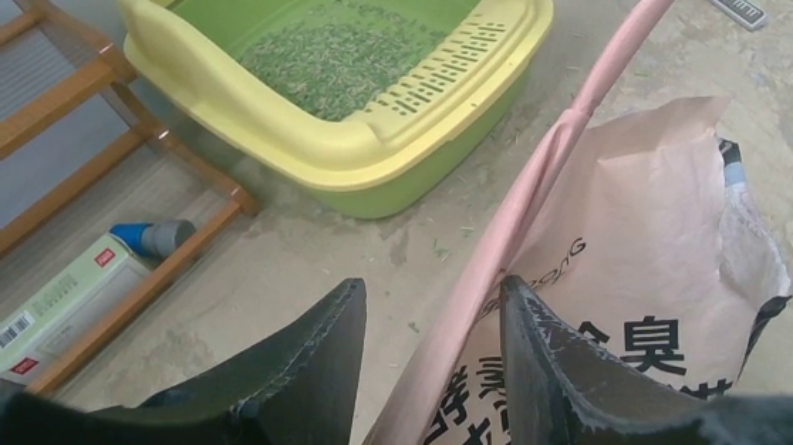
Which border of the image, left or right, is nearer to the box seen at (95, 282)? left
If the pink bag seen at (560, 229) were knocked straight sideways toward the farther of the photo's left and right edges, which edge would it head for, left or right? left
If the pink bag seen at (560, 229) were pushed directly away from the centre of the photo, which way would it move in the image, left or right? right
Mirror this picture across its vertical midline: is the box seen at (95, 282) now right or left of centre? right
